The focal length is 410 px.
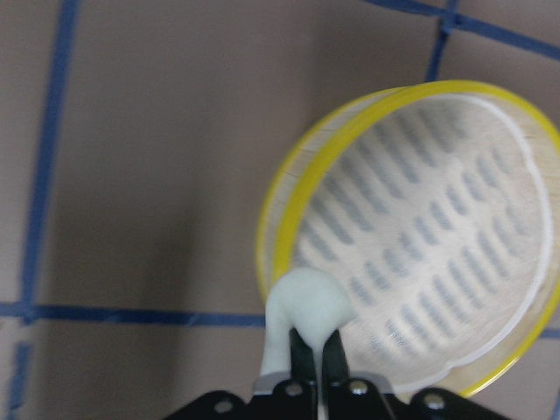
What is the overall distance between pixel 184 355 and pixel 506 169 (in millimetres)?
245

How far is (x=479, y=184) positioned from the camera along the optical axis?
27.0 cm

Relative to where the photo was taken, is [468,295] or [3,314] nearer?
[3,314]

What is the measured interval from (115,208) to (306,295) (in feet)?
0.464

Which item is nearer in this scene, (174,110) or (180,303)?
(174,110)

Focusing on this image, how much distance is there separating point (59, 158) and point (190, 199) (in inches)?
2.96

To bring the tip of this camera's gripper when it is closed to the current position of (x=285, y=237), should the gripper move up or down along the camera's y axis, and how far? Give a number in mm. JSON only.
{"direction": "up", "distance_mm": 44}

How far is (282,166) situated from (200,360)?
0.141 metres

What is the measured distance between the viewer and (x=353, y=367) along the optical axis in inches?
9.74

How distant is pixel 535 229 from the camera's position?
278mm

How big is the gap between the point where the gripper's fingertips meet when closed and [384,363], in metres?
0.116

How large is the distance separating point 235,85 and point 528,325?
0.246 m

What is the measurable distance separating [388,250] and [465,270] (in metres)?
0.062

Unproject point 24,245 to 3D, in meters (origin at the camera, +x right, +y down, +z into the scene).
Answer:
(-0.144, 0.019, 0.226)

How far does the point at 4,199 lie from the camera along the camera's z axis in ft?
0.720

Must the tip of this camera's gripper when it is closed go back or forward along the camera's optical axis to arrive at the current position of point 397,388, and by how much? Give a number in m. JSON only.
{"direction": "forward", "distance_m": 0.086}

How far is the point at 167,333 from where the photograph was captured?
0.262 m

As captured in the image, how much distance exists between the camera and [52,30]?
0.212 metres

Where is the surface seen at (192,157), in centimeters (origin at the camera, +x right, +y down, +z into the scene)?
(-5.5, -3.3, 24.8)

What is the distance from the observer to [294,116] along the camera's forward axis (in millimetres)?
262

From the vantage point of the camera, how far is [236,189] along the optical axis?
0.260 metres

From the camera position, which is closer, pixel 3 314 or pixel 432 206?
pixel 3 314

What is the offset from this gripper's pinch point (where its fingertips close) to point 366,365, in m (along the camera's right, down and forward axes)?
(0.039, 0.038, 0.091)

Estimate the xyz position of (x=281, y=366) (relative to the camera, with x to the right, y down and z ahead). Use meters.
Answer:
(0.000, 0.053, 0.139)

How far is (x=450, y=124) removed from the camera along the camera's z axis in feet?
0.815
